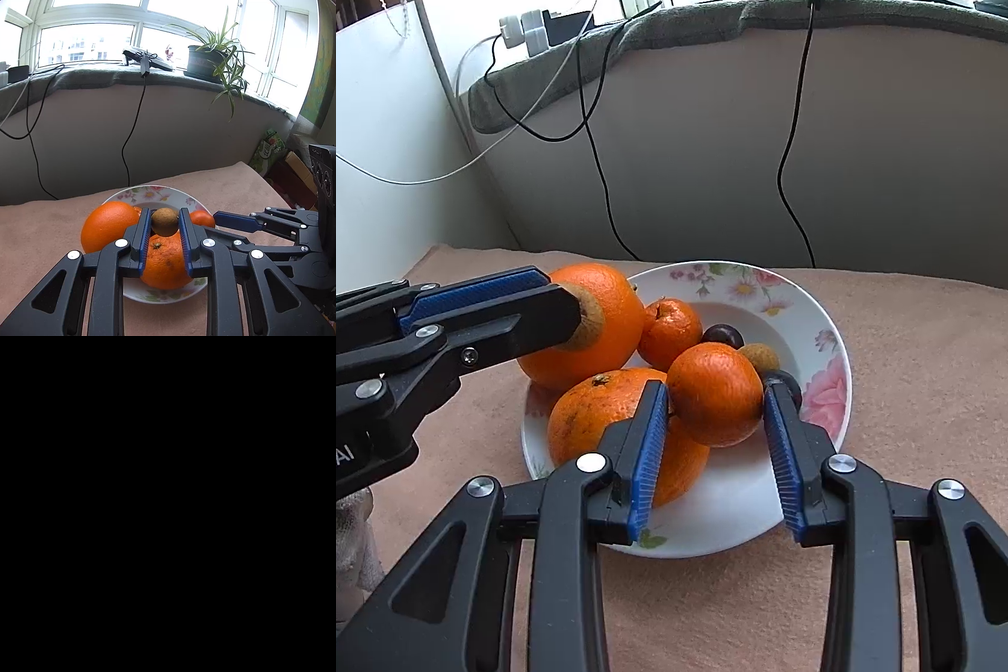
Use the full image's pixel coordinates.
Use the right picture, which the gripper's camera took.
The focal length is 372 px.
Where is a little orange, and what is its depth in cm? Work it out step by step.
Position in the image: (671, 333)
Edge pixels: (638, 354), (690, 307)
Apparent span = sqrt((690 - 638)**2 + (354 - 307)**2) = 70 px
Real span ~ 4.0 cm
Depth = focal length * real span / apparent span = 372 * 4.0 / 70 = 21.3 cm
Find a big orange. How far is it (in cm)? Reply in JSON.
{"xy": [589, 333], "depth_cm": 16.8}
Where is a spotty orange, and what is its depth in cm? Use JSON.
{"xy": [589, 410], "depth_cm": 13.7}
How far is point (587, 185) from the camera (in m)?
0.450
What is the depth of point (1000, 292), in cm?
21.2
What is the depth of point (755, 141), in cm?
34.6
